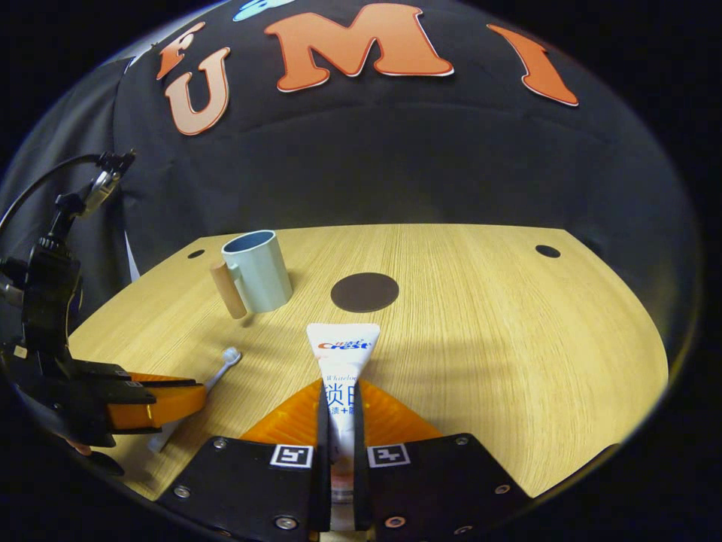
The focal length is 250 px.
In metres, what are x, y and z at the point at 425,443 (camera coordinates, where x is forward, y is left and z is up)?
(0.065, -0.026, -0.071)

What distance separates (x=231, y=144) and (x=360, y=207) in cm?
37.5

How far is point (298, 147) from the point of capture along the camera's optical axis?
1.449ft

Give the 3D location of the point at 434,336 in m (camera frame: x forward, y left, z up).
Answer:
(0.229, -0.075, -0.074)

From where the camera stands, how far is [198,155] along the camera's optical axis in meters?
0.48

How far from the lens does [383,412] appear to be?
0.327ft

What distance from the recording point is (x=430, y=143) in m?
0.38

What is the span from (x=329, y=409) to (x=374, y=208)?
0.47m

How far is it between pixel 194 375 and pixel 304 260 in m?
0.28

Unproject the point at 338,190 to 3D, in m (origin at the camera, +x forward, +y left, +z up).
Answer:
(0.497, 0.045, 0.197)

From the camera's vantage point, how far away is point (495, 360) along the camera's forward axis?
0.19m

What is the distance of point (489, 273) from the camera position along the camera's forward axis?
315 millimetres

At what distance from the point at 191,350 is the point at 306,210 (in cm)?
43.0

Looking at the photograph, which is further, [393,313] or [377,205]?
[377,205]

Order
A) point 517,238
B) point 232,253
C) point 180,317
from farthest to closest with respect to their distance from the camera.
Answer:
point 517,238 > point 180,317 > point 232,253

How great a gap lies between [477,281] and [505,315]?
77 mm

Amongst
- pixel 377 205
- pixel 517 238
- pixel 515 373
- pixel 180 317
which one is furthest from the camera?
pixel 377 205

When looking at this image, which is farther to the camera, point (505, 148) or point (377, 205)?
point (377, 205)

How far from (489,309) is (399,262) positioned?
0.17m

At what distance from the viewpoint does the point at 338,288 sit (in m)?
0.33

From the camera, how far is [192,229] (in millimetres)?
665

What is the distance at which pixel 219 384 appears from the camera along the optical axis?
18.9 centimetres

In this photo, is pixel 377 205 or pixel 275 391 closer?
pixel 275 391
